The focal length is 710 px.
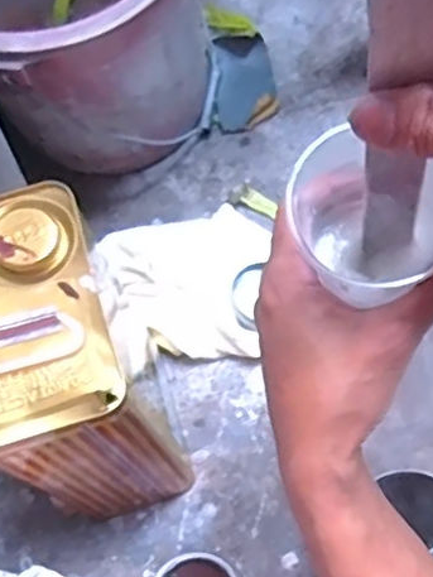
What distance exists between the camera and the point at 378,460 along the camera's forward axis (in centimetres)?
63.8

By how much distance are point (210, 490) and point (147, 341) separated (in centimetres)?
15.1

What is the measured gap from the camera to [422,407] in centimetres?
65.6

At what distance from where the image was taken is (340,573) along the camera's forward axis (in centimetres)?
30.1

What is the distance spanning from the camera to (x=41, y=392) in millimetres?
448

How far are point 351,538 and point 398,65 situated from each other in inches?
7.64

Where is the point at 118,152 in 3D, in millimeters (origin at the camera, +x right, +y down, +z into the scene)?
(-92, -129, 770)

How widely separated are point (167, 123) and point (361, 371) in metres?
0.515

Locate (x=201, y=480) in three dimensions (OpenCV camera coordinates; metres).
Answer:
(-0.013, 0.182, 0.664)

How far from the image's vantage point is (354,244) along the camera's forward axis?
0.357 meters

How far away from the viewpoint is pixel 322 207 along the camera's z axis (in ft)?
1.140

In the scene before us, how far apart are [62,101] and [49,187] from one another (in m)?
0.223

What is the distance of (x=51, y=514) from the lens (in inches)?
25.94

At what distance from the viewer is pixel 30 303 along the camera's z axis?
0.476 meters

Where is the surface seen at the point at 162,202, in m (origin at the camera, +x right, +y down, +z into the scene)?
(-0.052, -0.085, 0.801)

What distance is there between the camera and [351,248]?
35.7cm
